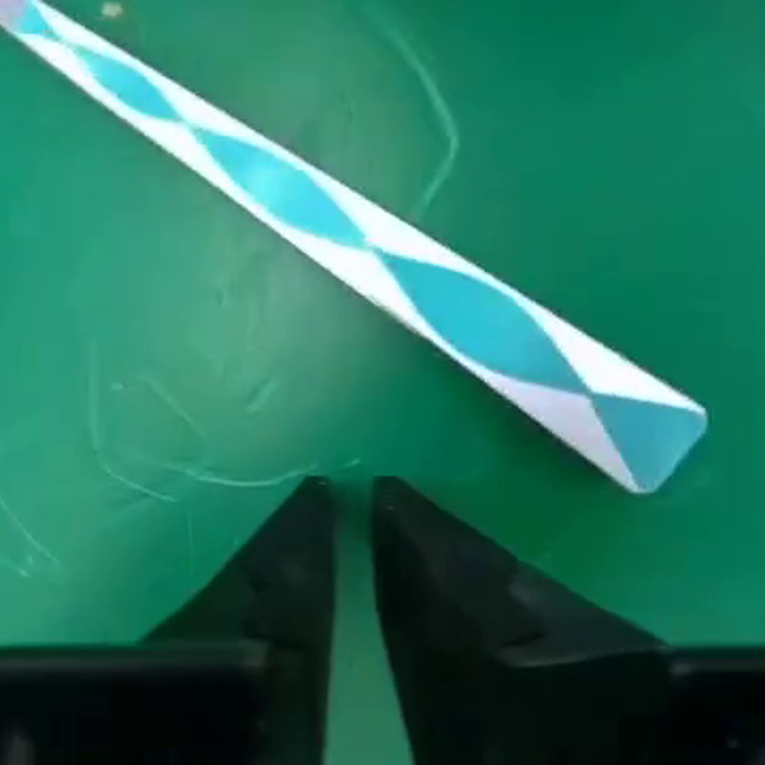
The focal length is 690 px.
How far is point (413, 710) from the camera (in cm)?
8.2
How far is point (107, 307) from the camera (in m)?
0.121
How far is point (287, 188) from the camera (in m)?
0.113
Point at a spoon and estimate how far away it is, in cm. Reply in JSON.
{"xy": [345, 234], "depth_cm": 11.1}
